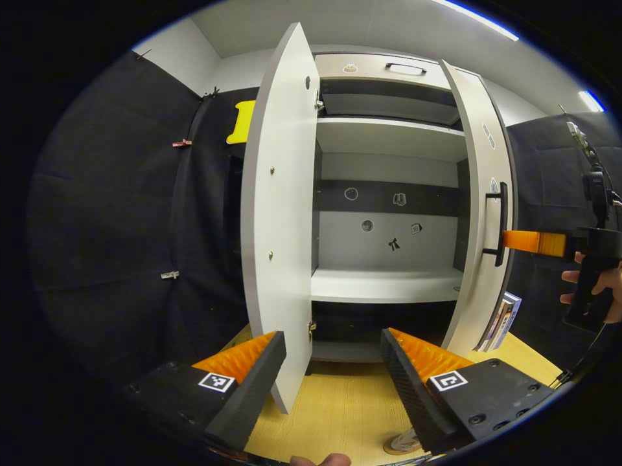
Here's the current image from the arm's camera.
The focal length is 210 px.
1. depth of the spot at (372, 167)
a: 69 cm
b: 35 cm
a
2. Tell me if the spot at (189, 248) is nearer to the camera than 50 cm.
a: Yes
b: No
b
3. Estimate the distance that separates the spot at (189, 248) and the spot at (347, 327).
a: 344 cm
b: 88 cm
c: 174 cm
d: 45 cm
b
4. what is distance of the spot at (494, 320) to the camera
a: 55 cm
b: 33 cm
b
5. Tell me the distance from the viewpoint to the spot at (347, 327).
a: 35 cm
b: 133 cm
c: 68 cm
d: 18 cm
c
6. Kindly provide the distance between the spot at (354, 138) and the spot at (372, 167).
a: 14 cm
b: 20 cm
c: 29 cm
b
7. For the spot at (435, 221) and the spot at (467, 211), which is farther from the camera?
a: the spot at (435, 221)
b: the spot at (467, 211)
a
